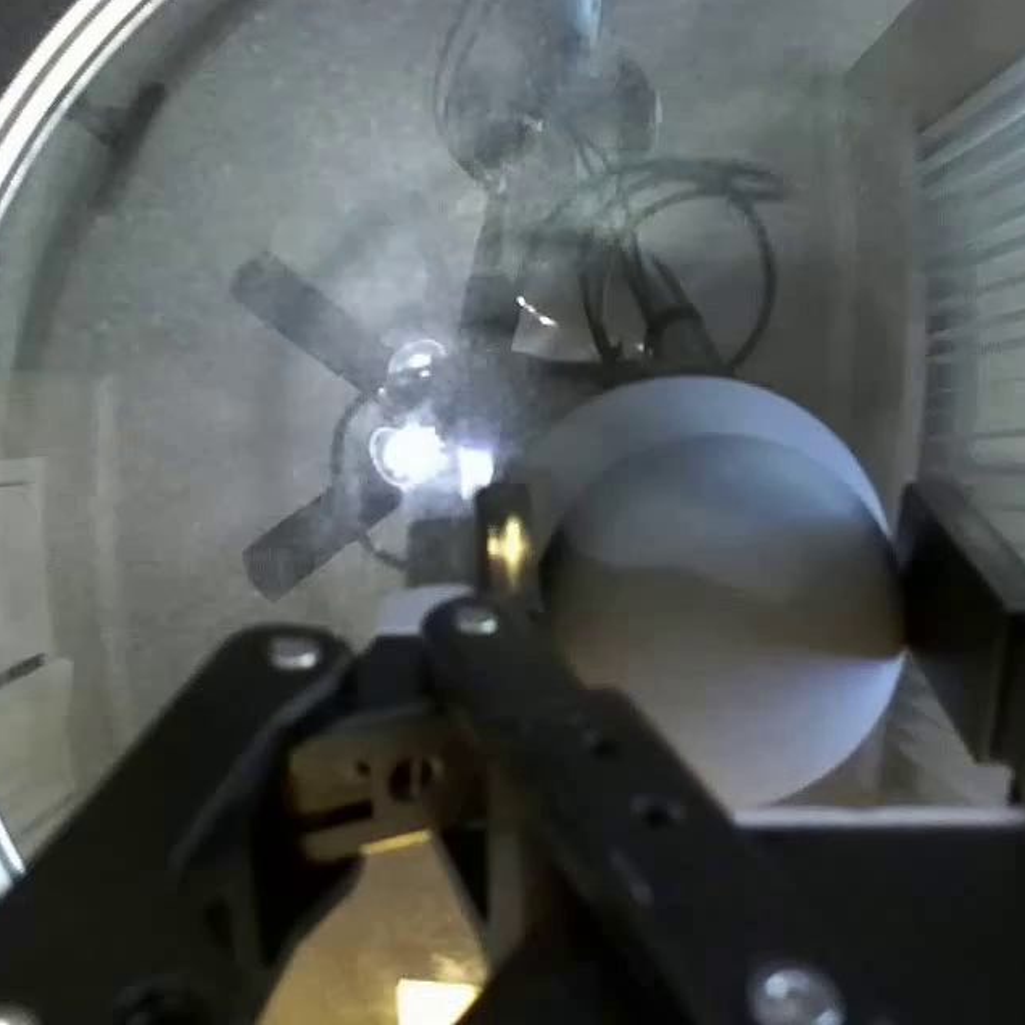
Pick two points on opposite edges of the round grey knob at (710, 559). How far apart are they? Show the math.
True size ≈ 6.2 cm
Edges: (607, 392), (838, 766)
Size in the image = √((838 - 607)² + (766 - 392)²) = 440 px
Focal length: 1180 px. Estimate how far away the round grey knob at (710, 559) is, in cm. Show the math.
Distance from the camera = focal length · true size / size in the image = 1180 · 6.2 / 440 = 16.6 cm
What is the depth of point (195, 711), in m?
0.11
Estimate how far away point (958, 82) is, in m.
0.22
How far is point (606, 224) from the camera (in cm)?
22.8
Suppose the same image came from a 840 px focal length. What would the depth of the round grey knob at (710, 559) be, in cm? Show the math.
Distance from the camera = focal length · true size / size in the image = 840 · 6.2 / 440 = 11.8 cm
